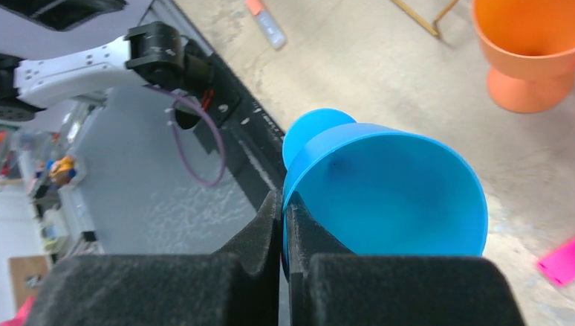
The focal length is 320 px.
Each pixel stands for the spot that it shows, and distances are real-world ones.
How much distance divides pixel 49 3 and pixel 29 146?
1.113 meters

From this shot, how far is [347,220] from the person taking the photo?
170 millimetres

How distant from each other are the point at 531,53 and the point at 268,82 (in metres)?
0.344

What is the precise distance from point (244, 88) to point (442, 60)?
308 mm

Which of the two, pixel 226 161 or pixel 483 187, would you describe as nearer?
pixel 483 187

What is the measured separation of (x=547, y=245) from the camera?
0.309m

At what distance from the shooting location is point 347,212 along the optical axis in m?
0.171

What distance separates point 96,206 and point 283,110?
1.799 feet

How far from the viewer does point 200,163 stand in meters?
0.578

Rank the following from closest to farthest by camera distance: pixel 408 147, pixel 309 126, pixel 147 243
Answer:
pixel 408 147, pixel 309 126, pixel 147 243

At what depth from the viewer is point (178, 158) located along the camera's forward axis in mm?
613

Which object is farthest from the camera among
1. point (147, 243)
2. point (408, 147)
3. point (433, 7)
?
point (147, 243)

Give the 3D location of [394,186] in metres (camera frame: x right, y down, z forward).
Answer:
(0.053, 0.012, 0.162)

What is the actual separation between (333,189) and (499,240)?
25.7cm

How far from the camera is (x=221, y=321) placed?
0.032m

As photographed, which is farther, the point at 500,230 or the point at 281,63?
the point at 281,63

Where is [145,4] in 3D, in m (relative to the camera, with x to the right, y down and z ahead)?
(-0.321, -0.360, 0.725)

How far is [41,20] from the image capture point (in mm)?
253

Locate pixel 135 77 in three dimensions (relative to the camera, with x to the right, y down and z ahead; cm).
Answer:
(-23.3, -13.1, 49.2)

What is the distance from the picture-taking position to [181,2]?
0.676 m

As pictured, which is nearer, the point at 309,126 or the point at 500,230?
the point at 309,126

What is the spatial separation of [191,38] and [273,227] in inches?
24.88

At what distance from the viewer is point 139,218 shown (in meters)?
0.659
